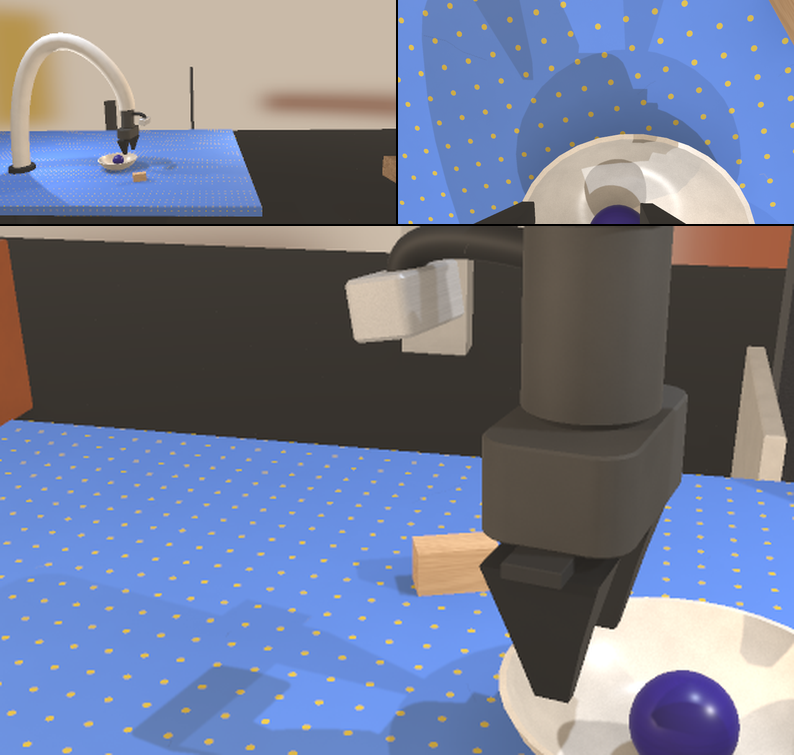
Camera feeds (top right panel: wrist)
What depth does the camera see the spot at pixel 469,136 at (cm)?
Somewhere near 18.7 cm.

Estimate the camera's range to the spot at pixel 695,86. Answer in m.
I'd estimate 0.167 m.

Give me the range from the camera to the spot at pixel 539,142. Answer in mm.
It's roughly 184 mm from the lens.

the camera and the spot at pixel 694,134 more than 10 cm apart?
Yep

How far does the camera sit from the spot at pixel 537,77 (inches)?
Maybe 6.8 in.

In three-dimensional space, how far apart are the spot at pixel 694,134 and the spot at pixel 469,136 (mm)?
Estimated: 164 mm.

